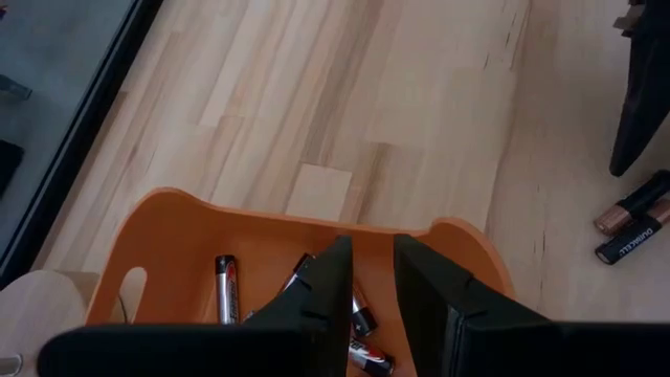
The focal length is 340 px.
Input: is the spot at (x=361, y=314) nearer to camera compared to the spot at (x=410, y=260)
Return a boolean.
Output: False
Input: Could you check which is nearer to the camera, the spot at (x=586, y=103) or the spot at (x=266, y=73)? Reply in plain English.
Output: Pretty sure it's the spot at (x=586, y=103).
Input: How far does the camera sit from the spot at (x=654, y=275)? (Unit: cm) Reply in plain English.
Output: About 16.9 centimetres from the camera.
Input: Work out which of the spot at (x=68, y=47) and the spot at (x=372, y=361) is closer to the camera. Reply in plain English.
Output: The spot at (x=372, y=361), it seems.
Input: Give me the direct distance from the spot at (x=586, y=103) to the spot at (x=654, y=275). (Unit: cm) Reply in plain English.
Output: Around 10.3 centimetres.
